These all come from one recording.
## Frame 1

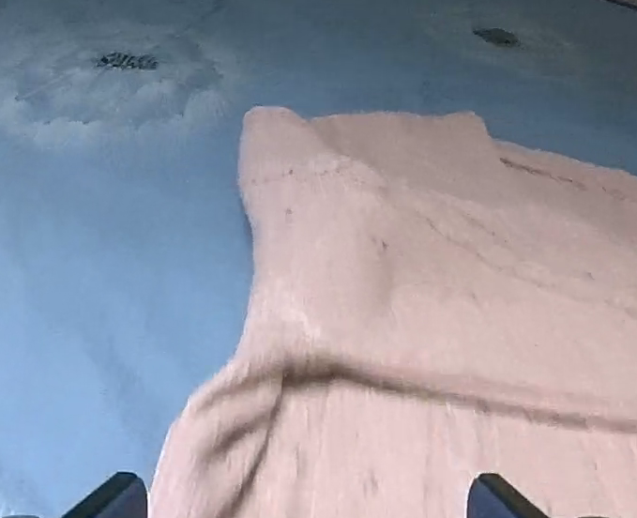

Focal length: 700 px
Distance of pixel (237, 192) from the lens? 36.3 centimetres
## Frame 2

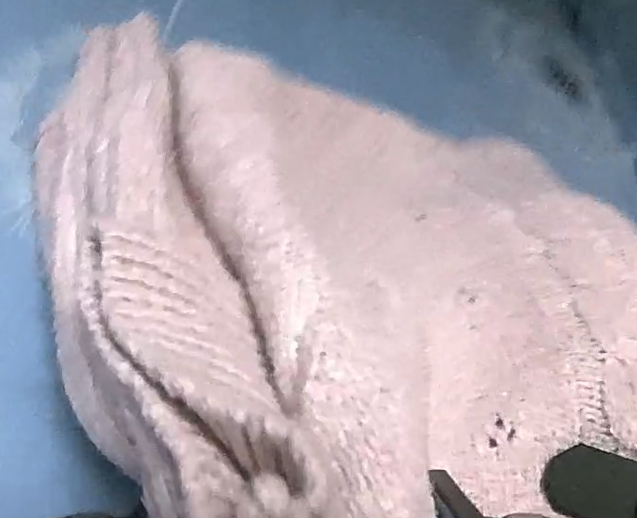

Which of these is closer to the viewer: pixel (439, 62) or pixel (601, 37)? Pixel (439, 62)
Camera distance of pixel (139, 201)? 15.2 centimetres
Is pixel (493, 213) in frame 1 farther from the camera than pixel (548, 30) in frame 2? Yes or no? No
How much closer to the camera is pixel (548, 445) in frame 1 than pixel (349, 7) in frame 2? 14.2 centimetres
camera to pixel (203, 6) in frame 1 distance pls 56.9 centimetres
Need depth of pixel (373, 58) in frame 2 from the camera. 39.0 centimetres
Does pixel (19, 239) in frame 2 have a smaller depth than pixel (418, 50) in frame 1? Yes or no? Yes
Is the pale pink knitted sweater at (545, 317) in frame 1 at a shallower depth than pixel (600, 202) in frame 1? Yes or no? Yes
